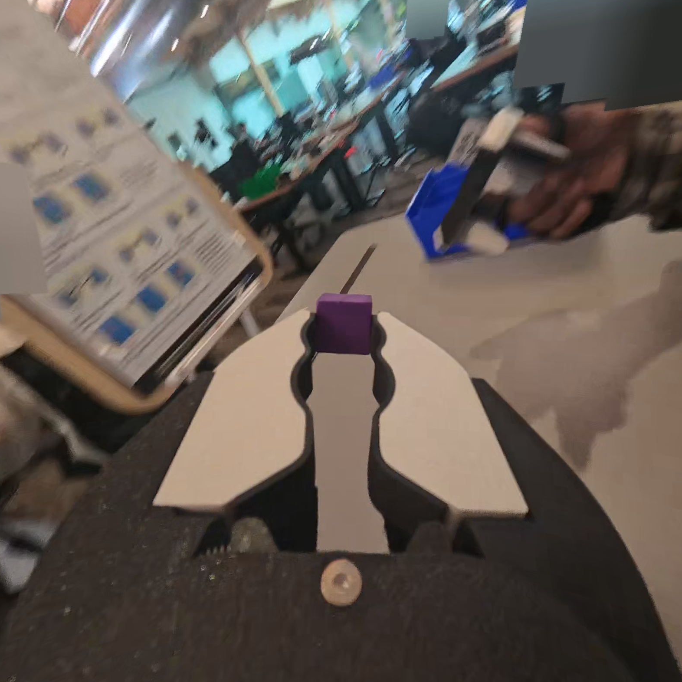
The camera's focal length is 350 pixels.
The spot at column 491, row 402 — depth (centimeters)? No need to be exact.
9
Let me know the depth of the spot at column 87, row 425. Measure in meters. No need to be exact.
1.06
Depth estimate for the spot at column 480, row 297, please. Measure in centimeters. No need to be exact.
54
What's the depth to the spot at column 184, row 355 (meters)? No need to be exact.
0.49
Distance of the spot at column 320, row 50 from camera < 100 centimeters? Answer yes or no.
no
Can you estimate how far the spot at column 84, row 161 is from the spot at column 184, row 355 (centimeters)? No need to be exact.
27
